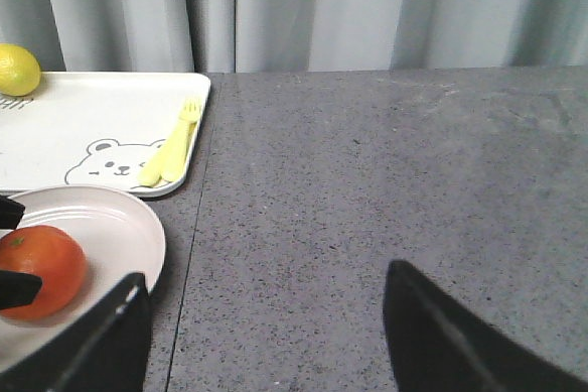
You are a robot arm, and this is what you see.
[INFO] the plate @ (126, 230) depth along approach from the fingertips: 0.30 m
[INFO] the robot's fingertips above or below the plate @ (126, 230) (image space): below
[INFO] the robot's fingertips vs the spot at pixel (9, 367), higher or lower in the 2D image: higher
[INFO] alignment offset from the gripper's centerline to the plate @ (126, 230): left 0.13 m and down 0.14 m
